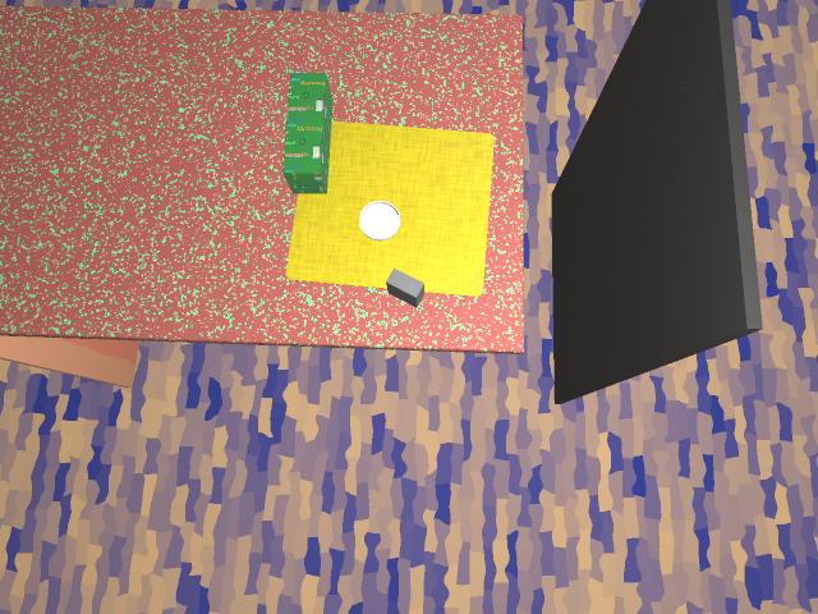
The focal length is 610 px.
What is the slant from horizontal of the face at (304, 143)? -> approximately 0°
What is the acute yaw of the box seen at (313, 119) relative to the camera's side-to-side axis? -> approximately 89°
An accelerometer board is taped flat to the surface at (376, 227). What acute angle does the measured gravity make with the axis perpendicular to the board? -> approximately 0°
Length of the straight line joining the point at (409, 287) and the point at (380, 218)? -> approximately 18.0 cm
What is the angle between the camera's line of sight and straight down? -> approximately 14°
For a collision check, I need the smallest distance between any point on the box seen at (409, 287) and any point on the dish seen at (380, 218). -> approximately 7.8 cm
